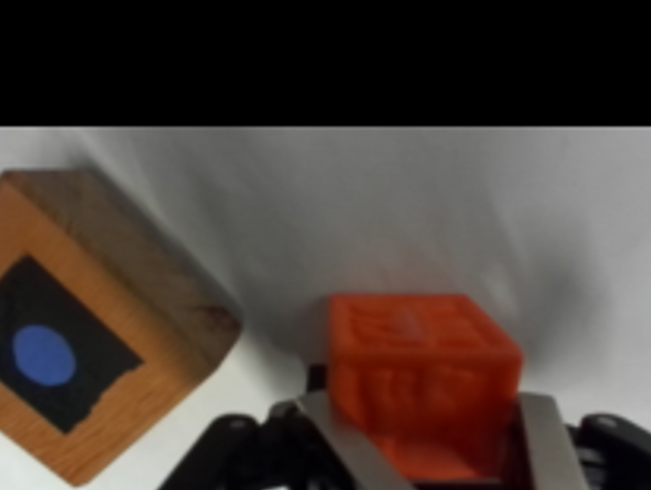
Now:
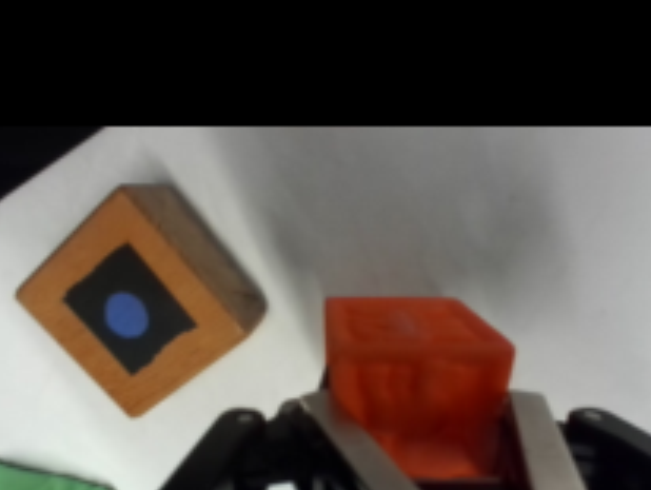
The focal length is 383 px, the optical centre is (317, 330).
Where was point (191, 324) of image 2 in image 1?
[134, 359]
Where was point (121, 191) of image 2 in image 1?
[6, 181]
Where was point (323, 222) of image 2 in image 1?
[306, 203]
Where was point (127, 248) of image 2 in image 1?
[29, 262]
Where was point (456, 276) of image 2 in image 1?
[490, 259]
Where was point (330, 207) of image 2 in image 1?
[312, 180]
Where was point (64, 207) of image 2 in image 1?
out of view
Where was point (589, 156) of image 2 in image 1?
out of view
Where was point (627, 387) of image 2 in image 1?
out of view
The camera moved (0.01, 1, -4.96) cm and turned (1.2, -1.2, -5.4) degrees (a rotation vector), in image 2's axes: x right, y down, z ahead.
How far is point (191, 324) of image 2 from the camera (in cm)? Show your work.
Same point in image 1: (134, 359)
Lens distortion: small
Corrected for the turn = (134, 359) rotated by (-1.2, 1.2, 5.4) degrees = (141, 350)
Shift in x = 141 - 191 = -50 px
Pixels from centre = 141 - 317 = -176 px
Depth = (focal length · move right - pixels from centre · move ahead) / shift = (383 · 0.01 - (-176) · (-4.96)) / (-50) = (3.83 - 872.96) / (-50) = -869.13 / (-50) = 17.4 cm
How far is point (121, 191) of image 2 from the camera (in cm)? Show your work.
Same point in image 1: (6, 181)
Lens distortion: small
Corrected for the turn = (6, 181) rotated by (-1.2, 1.2, 5.4) degrees = (36, 165)
Shift in x = 36 - 121 = -85 px
Pixels from centre = 36 - 317 = -281 px
Depth = (focal length · move right - pixels from centre · move ahead) / shift = (383 · 0.01 - (-281) · (-4.96)) / (-85) = (3.83 - 1393.76) / (-85) = -1389.93 / (-85) = 16.4 cm
